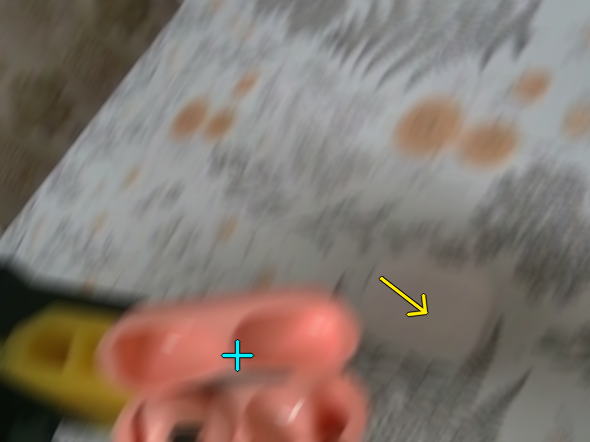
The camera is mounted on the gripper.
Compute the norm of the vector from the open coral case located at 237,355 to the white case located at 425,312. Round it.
around 14 cm

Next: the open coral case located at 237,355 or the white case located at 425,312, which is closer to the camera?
the open coral case

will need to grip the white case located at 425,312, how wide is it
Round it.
around 6 cm

